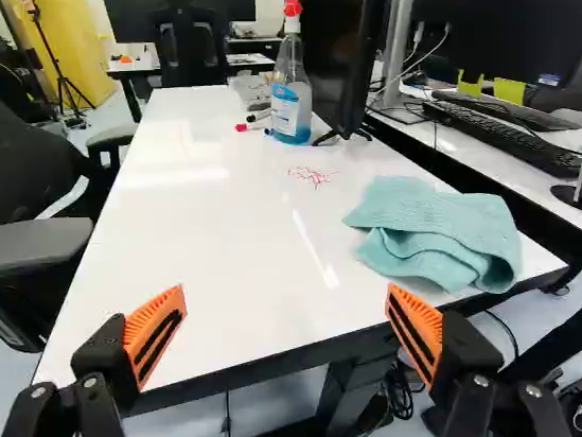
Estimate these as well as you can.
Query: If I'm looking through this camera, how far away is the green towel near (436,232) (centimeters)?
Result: approx. 30.4 centimeters
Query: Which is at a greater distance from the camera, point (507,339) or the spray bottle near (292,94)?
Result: point (507,339)
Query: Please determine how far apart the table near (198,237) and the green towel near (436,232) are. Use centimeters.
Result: approx. 28.6 centimeters
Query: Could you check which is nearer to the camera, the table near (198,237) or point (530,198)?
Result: the table near (198,237)
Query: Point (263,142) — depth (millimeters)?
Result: approx. 624 millimeters
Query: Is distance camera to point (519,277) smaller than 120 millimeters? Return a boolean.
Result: false
